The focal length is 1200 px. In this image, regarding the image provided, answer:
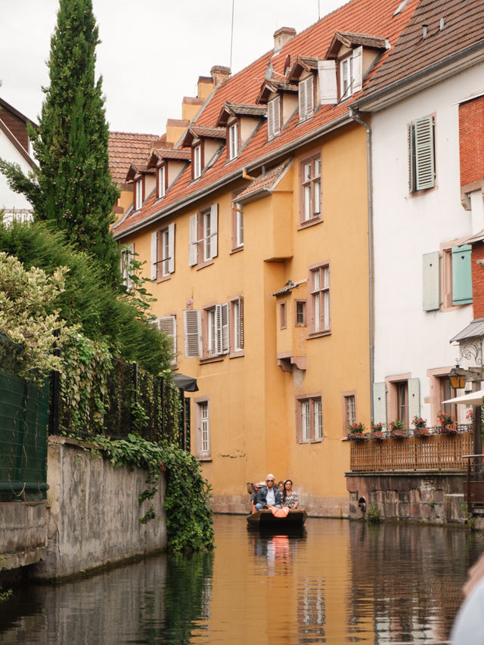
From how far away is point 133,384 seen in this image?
1656cm

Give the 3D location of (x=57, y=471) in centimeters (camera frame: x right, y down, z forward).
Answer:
(-185, 149, 1198)

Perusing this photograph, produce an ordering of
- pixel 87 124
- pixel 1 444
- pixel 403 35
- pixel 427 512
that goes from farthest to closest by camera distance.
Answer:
pixel 403 35 > pixel 427 512 > pixel 87 124 > pixel 1 444

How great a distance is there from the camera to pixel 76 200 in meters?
21.7

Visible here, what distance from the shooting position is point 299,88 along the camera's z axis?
123ft

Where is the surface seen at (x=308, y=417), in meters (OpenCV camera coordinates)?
(1.98, 2.82, 35.44)

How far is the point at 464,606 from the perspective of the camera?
5.65ft

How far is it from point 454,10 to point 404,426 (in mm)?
10566

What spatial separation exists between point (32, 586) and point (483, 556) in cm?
1034

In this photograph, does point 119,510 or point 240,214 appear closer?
point 119,510

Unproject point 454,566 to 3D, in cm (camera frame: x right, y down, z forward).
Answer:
(258, 297, 1459)

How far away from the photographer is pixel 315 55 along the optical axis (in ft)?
132

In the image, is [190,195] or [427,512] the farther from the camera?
[190,195]

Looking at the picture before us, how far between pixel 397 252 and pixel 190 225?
44.6 feet

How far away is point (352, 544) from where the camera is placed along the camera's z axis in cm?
2066

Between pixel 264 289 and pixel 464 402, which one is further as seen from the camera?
pixel 264 289

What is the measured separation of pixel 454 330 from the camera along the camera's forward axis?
28.5 meters

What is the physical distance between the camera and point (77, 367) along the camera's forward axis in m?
13.4

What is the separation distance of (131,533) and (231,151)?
27244 millimetres

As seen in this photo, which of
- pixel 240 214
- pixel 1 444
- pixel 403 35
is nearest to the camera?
pixel 1 444

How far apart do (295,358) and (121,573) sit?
2185 centimetres

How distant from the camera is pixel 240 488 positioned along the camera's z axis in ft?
124

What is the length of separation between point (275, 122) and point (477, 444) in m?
17.1
